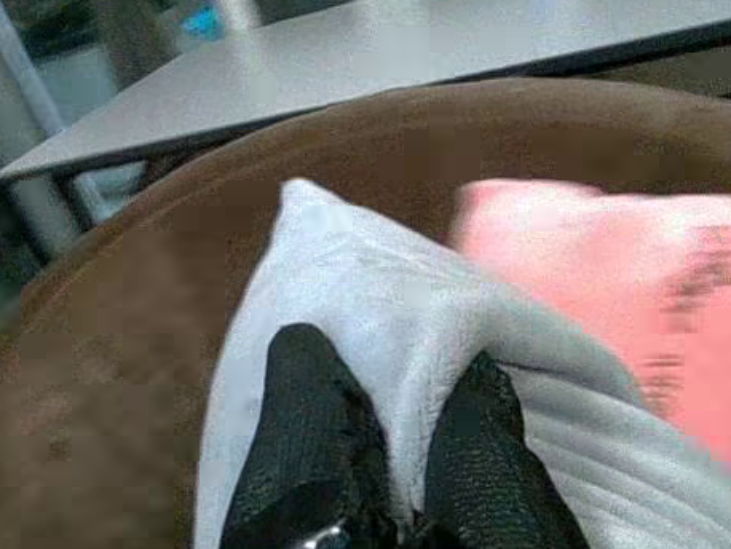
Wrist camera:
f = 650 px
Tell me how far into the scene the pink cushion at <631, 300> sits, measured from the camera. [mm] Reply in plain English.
The estimated depth of the pink cushion at <631, 300> from the camera is 366 mm.
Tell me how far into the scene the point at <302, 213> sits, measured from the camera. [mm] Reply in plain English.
The estimated depth of the point at <302, 213> from the camera is 174 mm.
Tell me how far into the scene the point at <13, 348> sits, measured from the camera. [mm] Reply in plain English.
The estimated depth of the point at <13, 348> from the camera is 553 mm.
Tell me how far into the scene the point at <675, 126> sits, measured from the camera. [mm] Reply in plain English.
The estimated depth of the point at <675, 126> from the camera is 490 mm.
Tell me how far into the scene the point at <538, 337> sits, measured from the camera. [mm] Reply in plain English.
The estimated depth of the point at <538, 337> from the camera is 104 mm.
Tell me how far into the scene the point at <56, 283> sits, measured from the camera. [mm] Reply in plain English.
The estimated depth of the point at <56, 283> from the camera is 589 mm.
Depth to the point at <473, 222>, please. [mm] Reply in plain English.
From where the picture was taken, the point at <473, 222> is about 500 mm away.
